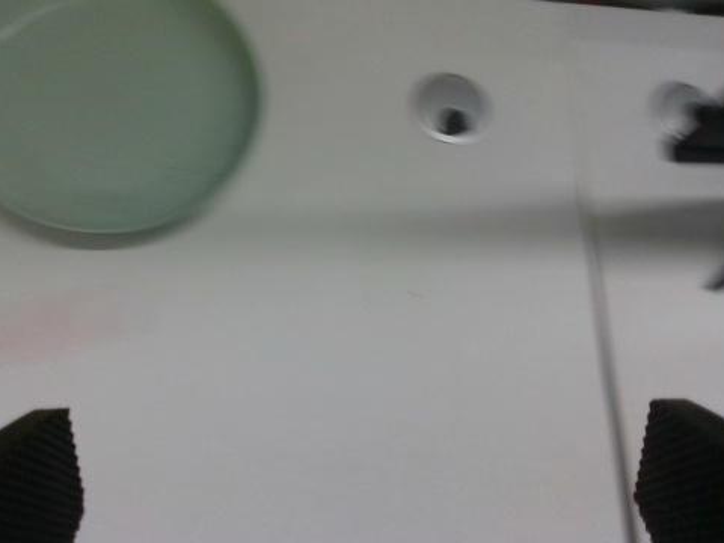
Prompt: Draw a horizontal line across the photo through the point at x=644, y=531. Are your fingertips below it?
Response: No

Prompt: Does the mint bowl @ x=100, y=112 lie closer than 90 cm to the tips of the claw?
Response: Yes

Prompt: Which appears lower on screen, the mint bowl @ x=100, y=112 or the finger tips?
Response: The finger tips

